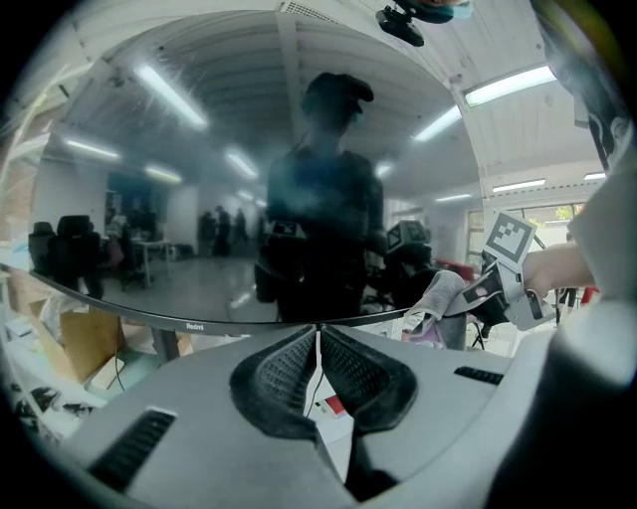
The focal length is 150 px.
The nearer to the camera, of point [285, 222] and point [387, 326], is point [285, 222].
